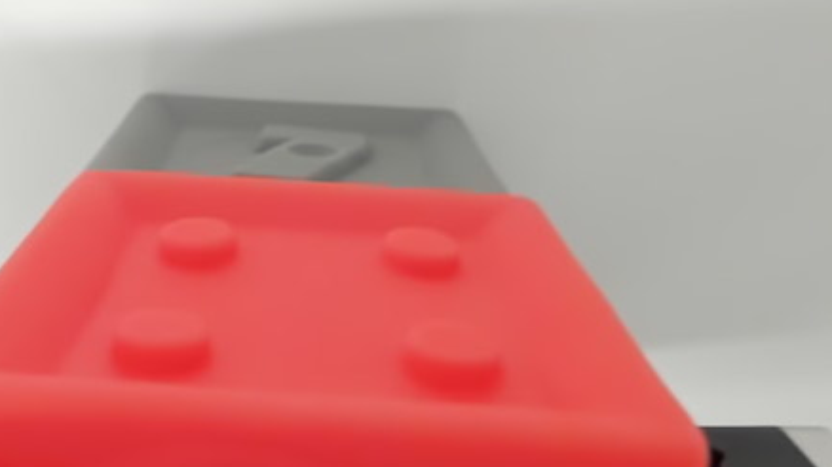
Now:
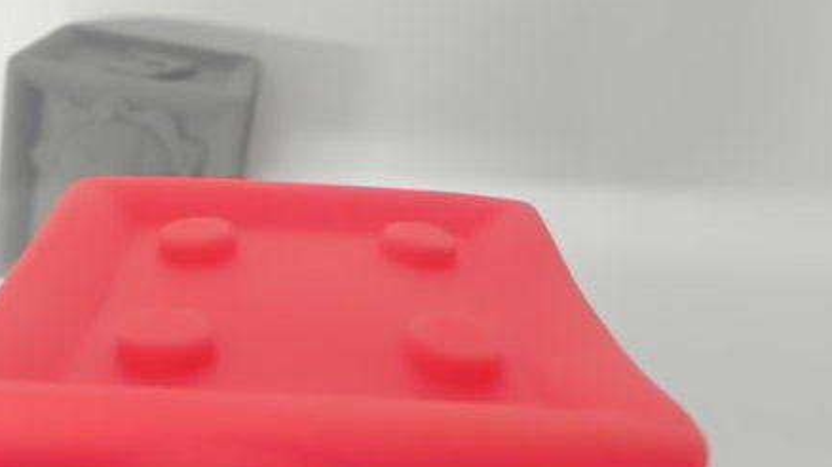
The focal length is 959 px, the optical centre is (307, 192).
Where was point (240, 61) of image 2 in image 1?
[436, 118]
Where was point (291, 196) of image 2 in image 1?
moved
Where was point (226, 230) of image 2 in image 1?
moved
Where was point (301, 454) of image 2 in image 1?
moved
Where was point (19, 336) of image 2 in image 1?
on the gripper
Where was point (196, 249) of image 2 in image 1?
moved
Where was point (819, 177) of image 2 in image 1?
out of view
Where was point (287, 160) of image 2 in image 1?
hidden
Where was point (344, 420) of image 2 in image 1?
moved
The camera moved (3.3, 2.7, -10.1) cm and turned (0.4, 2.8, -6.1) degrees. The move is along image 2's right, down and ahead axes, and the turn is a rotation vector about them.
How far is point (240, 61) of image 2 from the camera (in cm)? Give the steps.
Match in image 1: (436, 118)
Lens distortion: small
Corrected for the turn = (436, 118) rotated by (-0.4, -2.8, 6.1) degrees = (395, 137)
Parallax in x = 395 - 240 = 155 px
Pixels from centre = 395 - 307 = 88 px
Depth = (focal length × move right - pixels from centre × move ahead) / parallax = (959 × 3.3 - 88 × (-10.1)) / 155 = (3164.7 - (-888.8)) / 155 = 4053.5 / 155 = 26.2 cm
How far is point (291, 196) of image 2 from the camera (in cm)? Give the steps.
Match in image 1: it moved, so can't triangulate
Depth ≈ 10.2 cm
